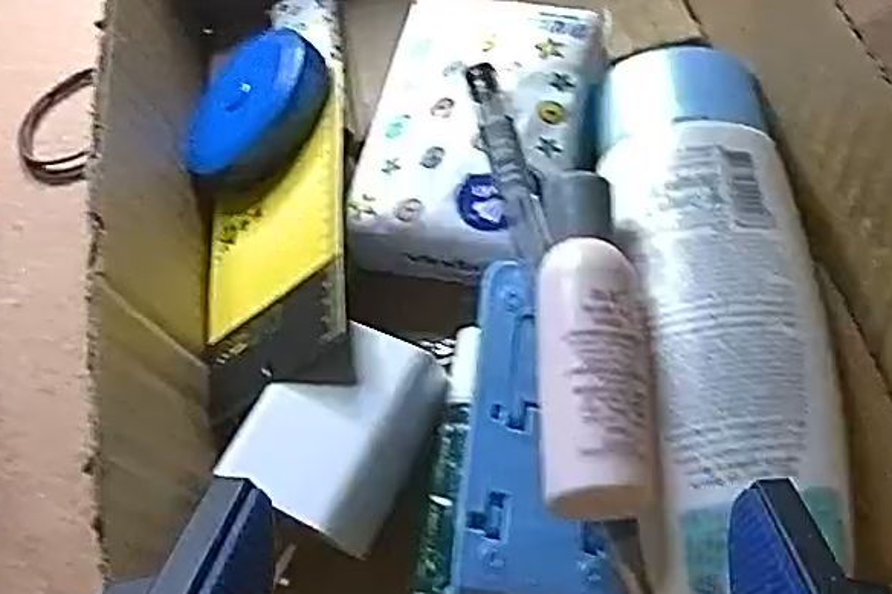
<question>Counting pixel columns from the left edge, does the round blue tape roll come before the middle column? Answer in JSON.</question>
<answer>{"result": "yes"}</answer>
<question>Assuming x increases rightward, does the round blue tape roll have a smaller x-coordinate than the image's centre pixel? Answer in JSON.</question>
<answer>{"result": "yes"}</answer>
